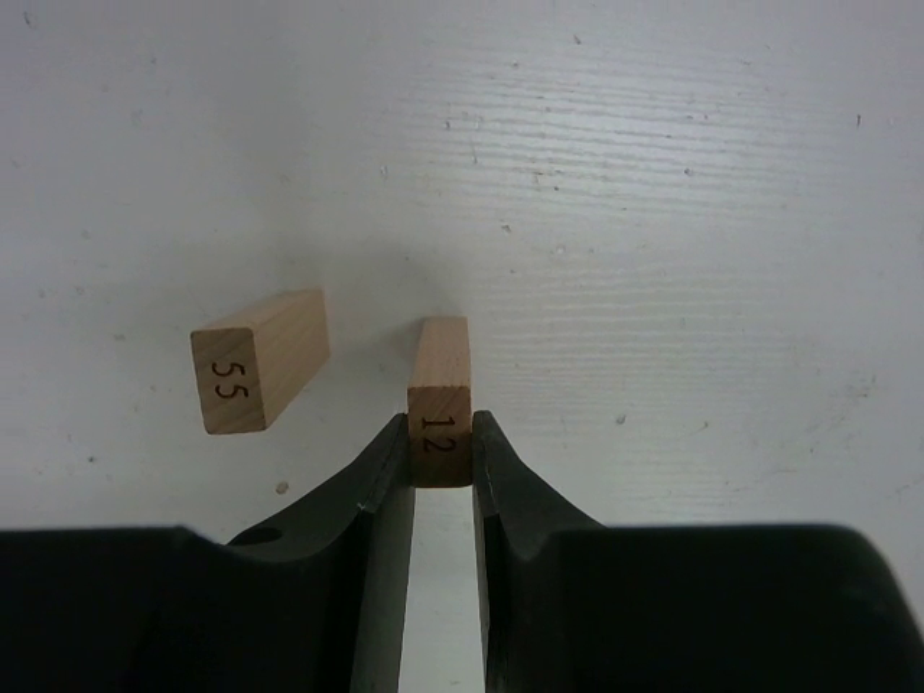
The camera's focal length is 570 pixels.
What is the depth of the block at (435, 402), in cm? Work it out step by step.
Real size ≈ 1.4 cm
Endpoints: (407, 402), (471, 402)
Size in pixels = 471 - 407 = 64 px
Distance = focal length * real size / size in pixels = 570 * 1.4 / 64 = 12.5 cm
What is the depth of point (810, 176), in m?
0.19
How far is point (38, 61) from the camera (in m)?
0.18
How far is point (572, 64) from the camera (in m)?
0.18
